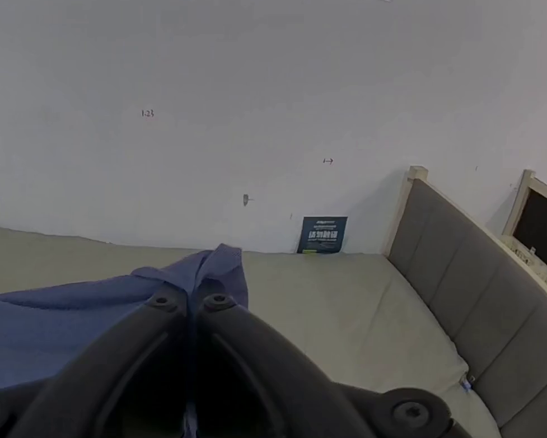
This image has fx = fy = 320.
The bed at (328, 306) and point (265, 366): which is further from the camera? It would be the bed at (328, 306).
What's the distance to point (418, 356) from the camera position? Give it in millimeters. Depth: 759 millimeters.
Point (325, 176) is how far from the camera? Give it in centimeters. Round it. 111 centimeters or so.
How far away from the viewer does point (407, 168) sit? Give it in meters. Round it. About 1.16 meters.
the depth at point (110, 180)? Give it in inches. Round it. 38 inches from the camera.
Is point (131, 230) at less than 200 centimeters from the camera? yes
